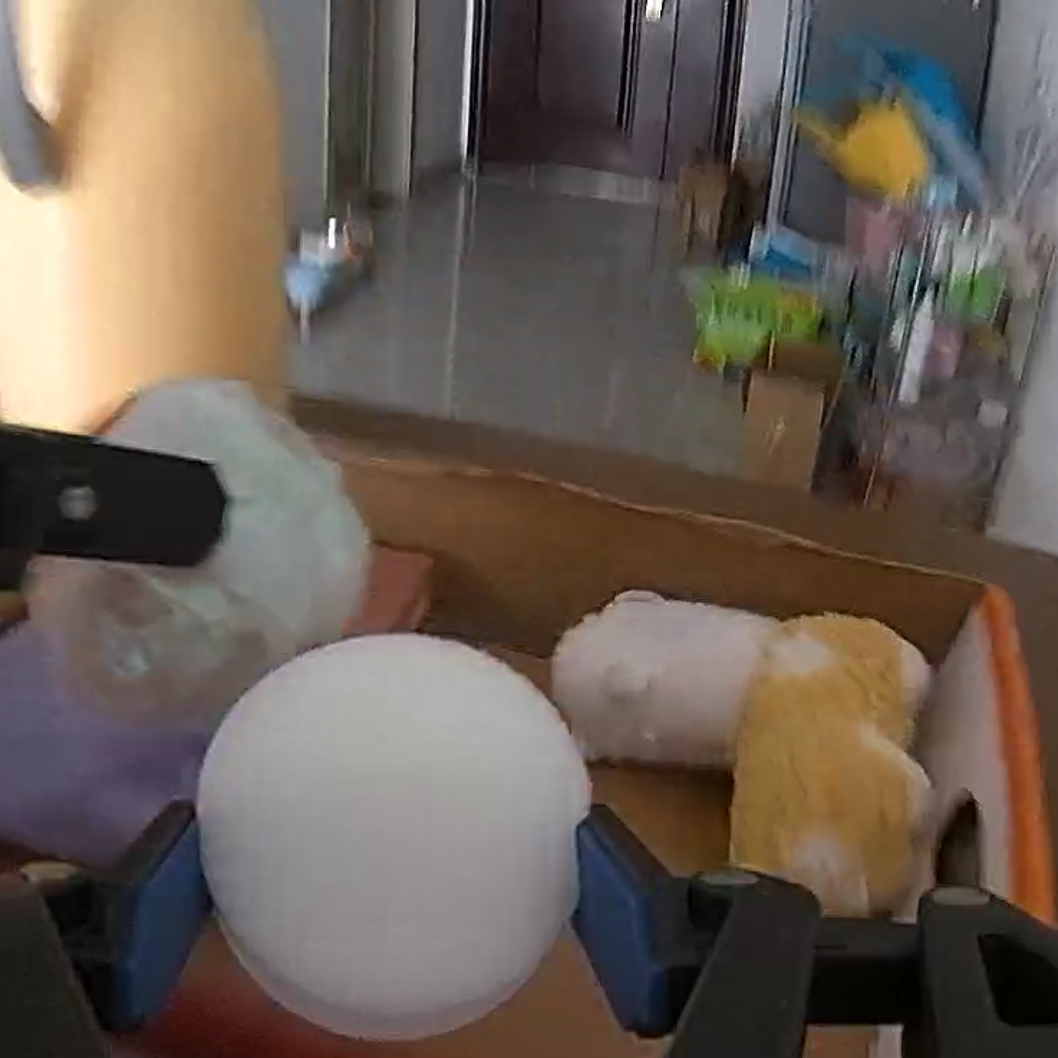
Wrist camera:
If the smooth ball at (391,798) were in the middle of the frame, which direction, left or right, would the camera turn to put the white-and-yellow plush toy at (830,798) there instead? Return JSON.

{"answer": "right"}

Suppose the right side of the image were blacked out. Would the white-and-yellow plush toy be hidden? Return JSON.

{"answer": "yes"}

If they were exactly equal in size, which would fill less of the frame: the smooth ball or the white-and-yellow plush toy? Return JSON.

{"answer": "the white-and-yellow plush toy"}

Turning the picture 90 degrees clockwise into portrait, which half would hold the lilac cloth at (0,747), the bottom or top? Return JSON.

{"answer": "top"}

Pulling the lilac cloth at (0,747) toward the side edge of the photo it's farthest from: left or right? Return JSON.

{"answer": "right"}

